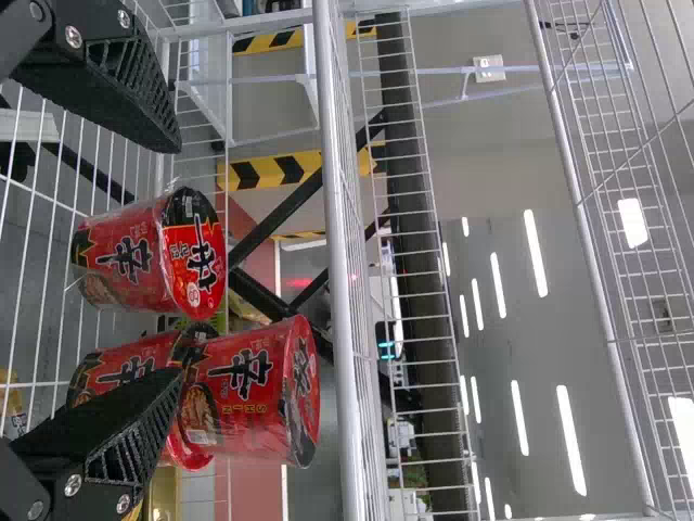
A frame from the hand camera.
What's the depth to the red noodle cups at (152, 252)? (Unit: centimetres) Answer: roughly 37.7 cm
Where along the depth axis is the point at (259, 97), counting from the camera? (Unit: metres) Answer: roughly 1.856 m
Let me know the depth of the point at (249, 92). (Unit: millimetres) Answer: roughly 1871 mm
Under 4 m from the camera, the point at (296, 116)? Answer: yes
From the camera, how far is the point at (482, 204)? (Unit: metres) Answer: roughly 2.181 m
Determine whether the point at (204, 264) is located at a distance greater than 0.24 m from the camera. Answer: yes
